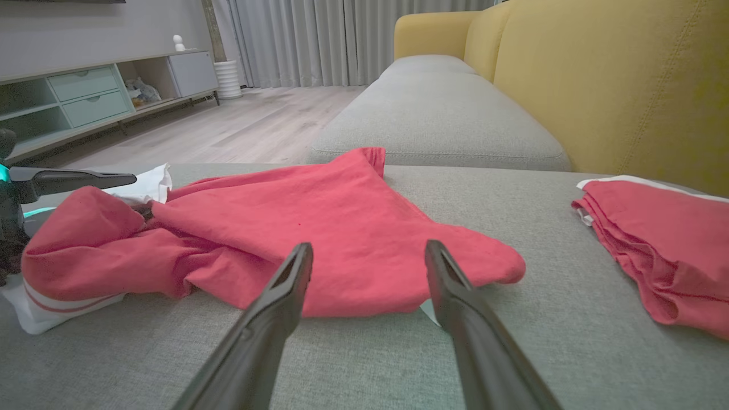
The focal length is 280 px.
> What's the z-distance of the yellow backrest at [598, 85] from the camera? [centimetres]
50.0 centimetres
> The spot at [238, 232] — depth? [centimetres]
19.9 centimetres
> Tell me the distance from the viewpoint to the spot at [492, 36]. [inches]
53.4 inches
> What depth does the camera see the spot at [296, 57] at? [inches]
129.5 inches
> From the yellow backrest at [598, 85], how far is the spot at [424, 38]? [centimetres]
219.3 centimetres
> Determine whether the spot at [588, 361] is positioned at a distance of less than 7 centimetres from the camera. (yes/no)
no
